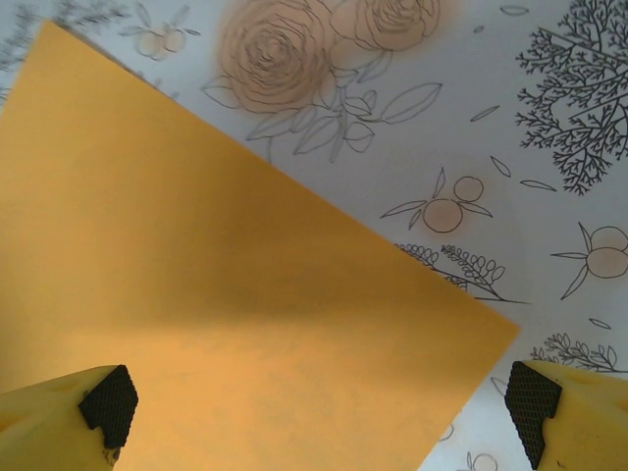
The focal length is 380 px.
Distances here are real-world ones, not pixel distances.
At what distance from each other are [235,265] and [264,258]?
0.010 meters

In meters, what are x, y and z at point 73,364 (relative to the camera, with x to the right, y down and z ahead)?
(-0.091, 0.048, 0.141)

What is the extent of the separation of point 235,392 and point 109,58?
129 millimetres

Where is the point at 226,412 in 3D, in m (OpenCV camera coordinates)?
(-0.031, 0.060, 0.130)

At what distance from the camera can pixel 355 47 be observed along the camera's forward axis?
0.405 ft

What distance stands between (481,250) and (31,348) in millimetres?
165

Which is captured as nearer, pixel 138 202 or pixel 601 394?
pixel 601 394

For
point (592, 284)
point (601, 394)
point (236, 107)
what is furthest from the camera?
point (236, 107)

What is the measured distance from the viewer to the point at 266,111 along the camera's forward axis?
12.9 cm

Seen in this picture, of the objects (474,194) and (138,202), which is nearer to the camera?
(474,194)

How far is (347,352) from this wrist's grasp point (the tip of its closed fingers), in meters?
0.030

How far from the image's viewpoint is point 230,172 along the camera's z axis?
0.428 ft

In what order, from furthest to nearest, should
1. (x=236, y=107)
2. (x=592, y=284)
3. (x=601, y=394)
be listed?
1. (x=236, y=107)
2. (x=592, y=284)
3. (x=601, y=394)

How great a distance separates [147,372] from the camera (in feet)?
0.443

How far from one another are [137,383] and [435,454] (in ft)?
0.339

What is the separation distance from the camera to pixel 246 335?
12.9 cm

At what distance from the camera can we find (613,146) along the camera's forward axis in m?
0.109

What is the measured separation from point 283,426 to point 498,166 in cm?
10.7

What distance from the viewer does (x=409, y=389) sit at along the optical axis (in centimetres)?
11.9

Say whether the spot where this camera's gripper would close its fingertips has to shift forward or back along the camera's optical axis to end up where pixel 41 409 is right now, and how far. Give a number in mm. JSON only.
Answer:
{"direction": "back", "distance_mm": 25}

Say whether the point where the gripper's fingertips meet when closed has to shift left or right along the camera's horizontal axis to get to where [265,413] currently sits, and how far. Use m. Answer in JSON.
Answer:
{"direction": "left", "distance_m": 0.018}

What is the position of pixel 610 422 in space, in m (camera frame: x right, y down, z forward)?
(0.049, 0.031, 0.063)

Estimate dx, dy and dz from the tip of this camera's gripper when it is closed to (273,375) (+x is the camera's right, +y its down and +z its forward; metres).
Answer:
(-0.016, 0.011, 0.034)

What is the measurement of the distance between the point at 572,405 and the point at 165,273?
0.121 metres

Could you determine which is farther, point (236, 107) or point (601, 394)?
point (236, 107)

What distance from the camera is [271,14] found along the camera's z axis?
0.129m

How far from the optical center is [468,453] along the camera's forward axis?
0.378ft
